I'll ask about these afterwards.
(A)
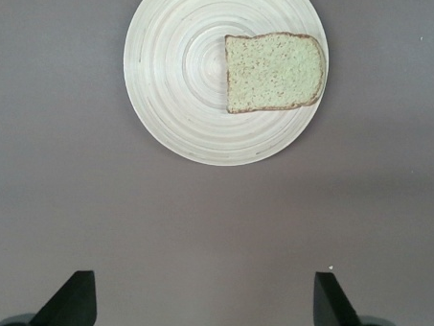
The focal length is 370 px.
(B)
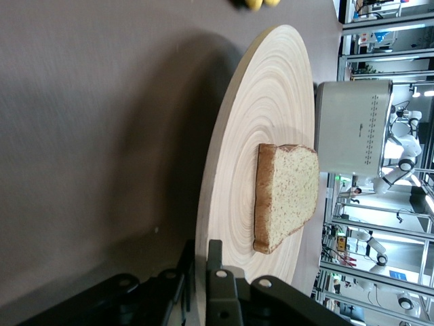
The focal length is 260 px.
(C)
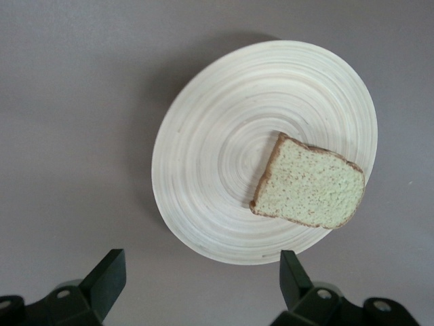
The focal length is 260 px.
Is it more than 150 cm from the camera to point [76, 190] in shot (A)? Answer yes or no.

no

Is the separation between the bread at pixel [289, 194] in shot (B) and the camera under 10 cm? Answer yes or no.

no

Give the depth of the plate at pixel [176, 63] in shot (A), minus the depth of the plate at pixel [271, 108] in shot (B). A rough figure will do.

34 cm

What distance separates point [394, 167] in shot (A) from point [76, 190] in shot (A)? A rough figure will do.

about 53 cm

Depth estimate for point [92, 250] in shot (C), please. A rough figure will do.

about 36 cm

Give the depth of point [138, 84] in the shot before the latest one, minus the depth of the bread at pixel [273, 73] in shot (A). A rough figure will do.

-39 cm

